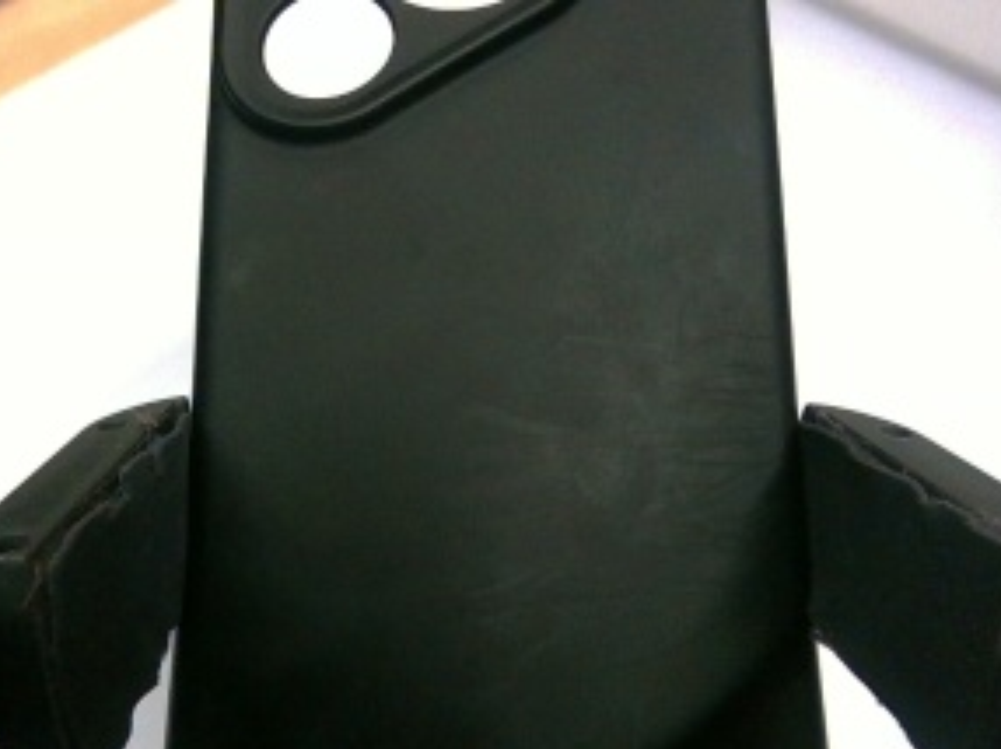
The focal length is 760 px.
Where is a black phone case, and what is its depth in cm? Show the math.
Pixel: (495, 638)
Endpoints: (197, 420), (792, 420)
Apparent span = 792 - 197 = 595 px
Real span ~ 6.6 cm
Distance = focal length * real span / apparent span = 760 * 6.6 / 595 = 8.4 cm
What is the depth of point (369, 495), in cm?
8.2
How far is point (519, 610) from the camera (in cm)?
8.0
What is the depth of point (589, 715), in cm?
7.8
